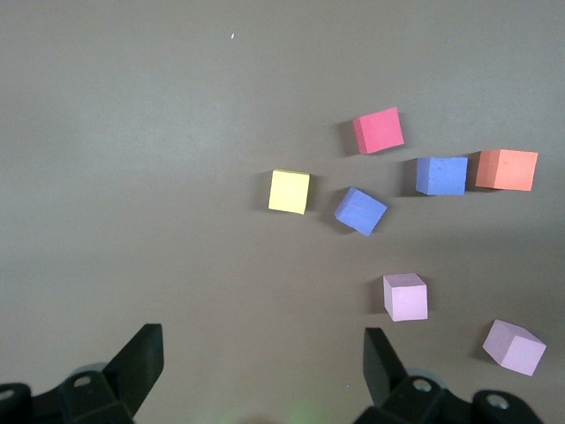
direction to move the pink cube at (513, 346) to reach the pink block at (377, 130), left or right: left
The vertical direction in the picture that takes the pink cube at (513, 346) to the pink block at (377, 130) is up.
